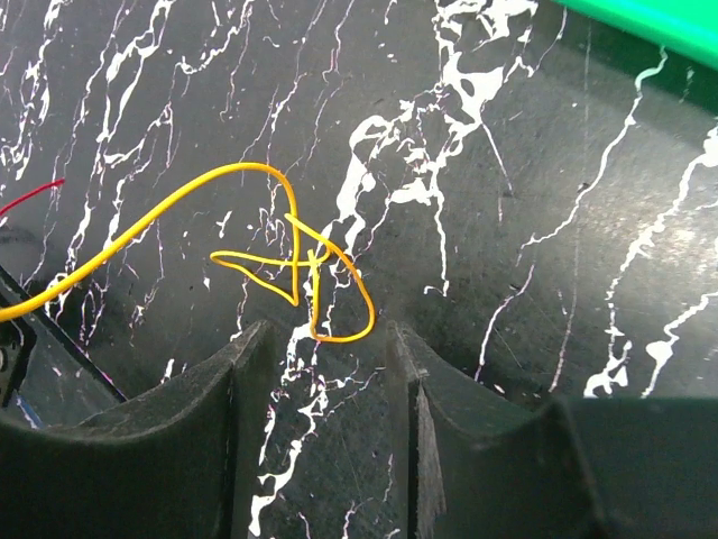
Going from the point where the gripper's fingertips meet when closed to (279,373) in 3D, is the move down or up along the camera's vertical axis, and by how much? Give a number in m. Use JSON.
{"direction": "down", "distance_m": 0.033}

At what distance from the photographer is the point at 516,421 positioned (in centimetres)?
7.1

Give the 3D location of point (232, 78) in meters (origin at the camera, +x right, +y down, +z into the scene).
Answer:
(-0.072, -0.109, 0.277)

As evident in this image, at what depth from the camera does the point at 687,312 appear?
16.4 cm

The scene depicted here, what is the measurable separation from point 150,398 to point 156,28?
30.3 centimetres

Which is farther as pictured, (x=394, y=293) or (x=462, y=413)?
(x=394, y=293)

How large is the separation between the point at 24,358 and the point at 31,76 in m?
0.226

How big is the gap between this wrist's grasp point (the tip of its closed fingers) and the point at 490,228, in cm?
8.8

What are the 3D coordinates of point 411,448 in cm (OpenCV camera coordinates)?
(1.3, 4.3, 11.7)

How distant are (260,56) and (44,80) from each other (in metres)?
0.227

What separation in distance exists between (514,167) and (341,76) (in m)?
0.099

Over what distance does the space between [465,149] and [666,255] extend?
86 millimetres

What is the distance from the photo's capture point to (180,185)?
29.2 centimetres

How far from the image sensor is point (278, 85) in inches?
10.20

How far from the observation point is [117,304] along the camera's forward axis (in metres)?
0.315

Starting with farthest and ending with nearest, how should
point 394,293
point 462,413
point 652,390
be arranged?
1. point 394,293
2. point 652,390
3. point 462,413

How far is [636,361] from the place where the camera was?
17.0 centimetres

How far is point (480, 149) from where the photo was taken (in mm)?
203

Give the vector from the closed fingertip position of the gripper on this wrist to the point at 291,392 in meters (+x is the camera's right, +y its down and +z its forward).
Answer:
(-0.024, 0.042, 0.093)

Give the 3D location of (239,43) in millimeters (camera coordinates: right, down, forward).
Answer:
(-68, -129, 276)

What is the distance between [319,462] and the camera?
0.231 metres

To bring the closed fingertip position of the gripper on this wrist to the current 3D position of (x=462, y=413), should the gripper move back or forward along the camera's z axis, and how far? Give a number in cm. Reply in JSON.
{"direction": "back", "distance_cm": 7.3}

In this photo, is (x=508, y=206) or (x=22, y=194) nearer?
(x=508, y=206)

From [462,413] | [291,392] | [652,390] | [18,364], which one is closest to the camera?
[462,413]

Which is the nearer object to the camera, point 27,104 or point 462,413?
point 462,413

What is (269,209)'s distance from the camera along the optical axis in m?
0.256

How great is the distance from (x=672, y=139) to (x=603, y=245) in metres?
0.042
